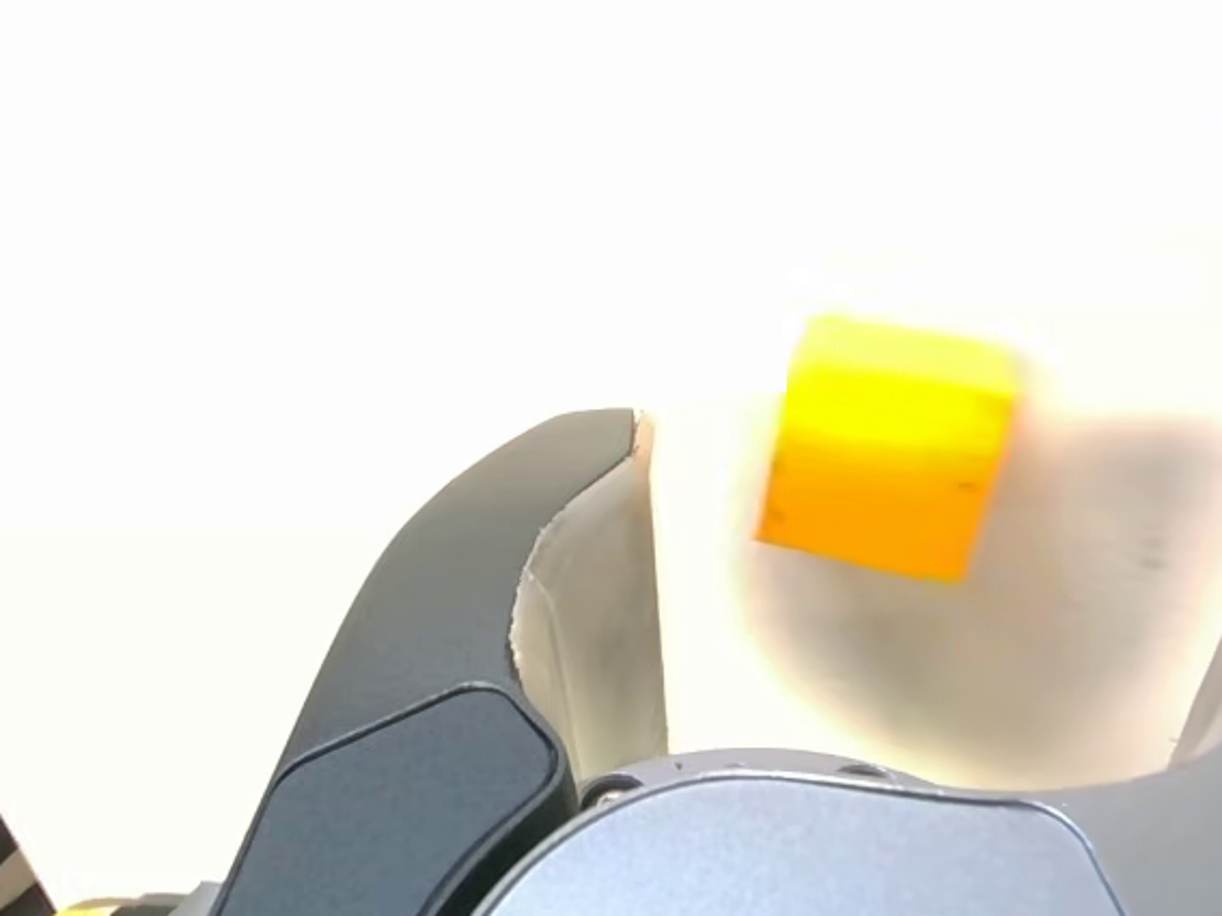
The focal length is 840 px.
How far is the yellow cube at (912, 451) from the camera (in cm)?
14.3
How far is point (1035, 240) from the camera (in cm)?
16.0
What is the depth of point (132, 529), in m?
0.269
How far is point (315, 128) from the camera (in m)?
0.195
